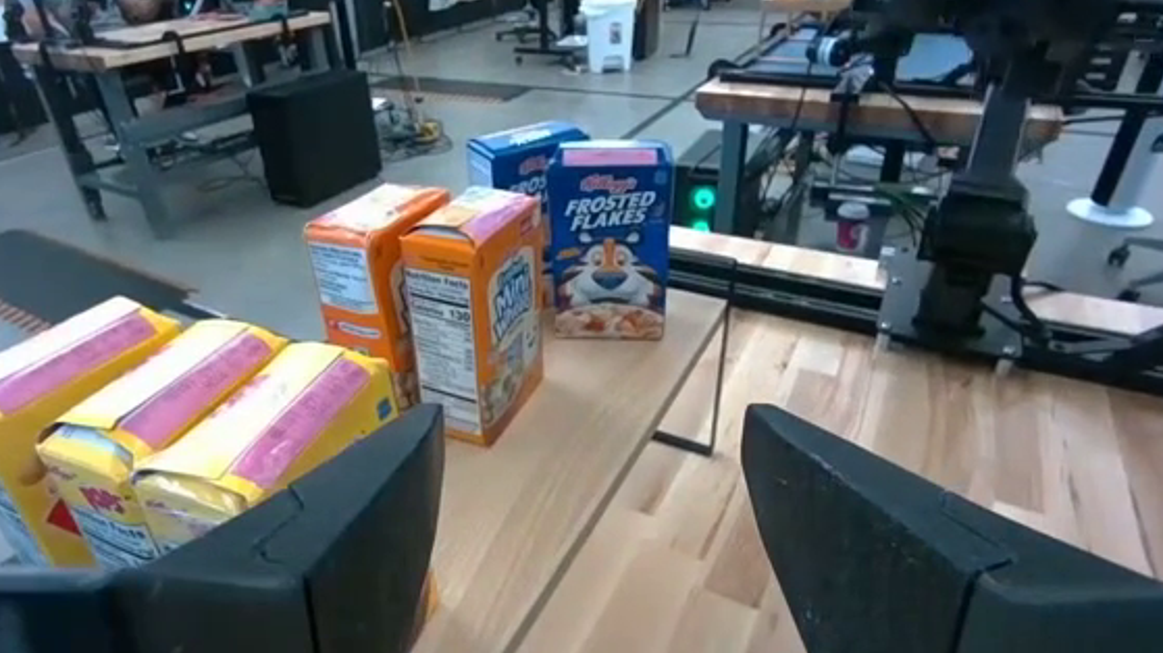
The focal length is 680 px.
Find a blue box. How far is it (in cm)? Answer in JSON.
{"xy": [612, 175], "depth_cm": 39.5}
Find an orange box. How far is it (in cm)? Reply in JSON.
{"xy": [475, 244], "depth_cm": 30.5}
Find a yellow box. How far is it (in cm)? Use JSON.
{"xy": [146, 408], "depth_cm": 20.1}
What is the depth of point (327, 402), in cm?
20.7
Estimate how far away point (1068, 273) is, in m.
2.51
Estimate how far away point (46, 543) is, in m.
0.23
